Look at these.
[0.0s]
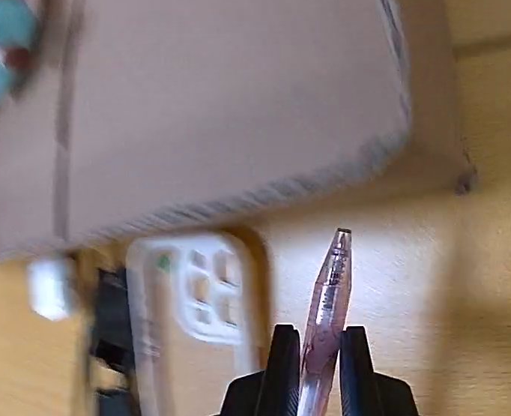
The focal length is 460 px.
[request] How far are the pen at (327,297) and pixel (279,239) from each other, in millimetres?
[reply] Approximately 88 mm.
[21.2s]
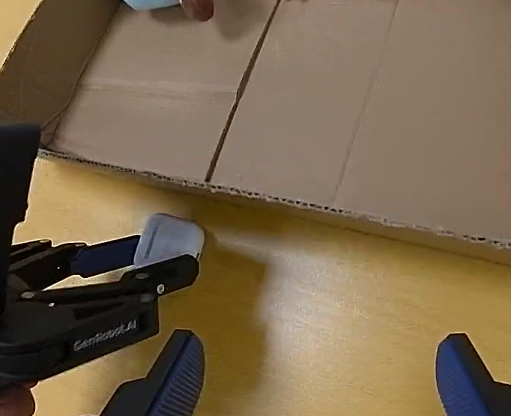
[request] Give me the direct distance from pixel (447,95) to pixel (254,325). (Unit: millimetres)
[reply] Approximately 173 mm.
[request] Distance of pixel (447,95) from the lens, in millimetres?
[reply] Approximately 244 mm.
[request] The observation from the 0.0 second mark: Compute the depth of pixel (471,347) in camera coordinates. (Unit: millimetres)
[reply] Approximately 145 mm.
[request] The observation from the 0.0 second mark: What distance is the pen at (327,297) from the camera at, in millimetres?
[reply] Approximately 115 mm.
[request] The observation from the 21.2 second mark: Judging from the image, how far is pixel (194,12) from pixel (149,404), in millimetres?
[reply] Approximately 264 mm.
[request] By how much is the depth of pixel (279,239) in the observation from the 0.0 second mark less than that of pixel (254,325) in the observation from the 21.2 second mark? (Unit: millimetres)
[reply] 57 mm.
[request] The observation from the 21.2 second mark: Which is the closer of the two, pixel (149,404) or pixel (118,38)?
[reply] Pixel (149,404).
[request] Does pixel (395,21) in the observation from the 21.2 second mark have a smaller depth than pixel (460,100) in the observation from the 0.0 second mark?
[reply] No.
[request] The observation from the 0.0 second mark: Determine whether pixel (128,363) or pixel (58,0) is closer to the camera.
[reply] Pixel (128,363).
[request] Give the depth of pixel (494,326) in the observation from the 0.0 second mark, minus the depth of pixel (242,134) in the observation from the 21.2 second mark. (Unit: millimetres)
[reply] -147 mm.
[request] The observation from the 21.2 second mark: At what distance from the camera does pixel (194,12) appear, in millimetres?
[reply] Approximately 290 mm.
